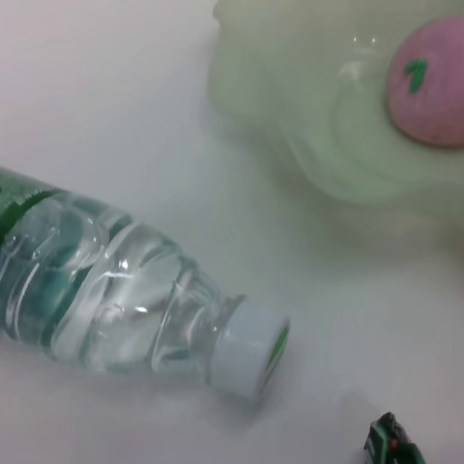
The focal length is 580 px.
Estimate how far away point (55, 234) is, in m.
0.202
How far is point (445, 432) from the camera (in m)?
0.216
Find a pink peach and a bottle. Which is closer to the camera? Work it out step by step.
Pink peach: at (451, 79), depth: about 27.7 cm
Bottle: at (88, 280), depth: about 19.6 cm
Comparison: 19.6 < 27.7
Answer: bottle
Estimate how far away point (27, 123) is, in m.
0.322
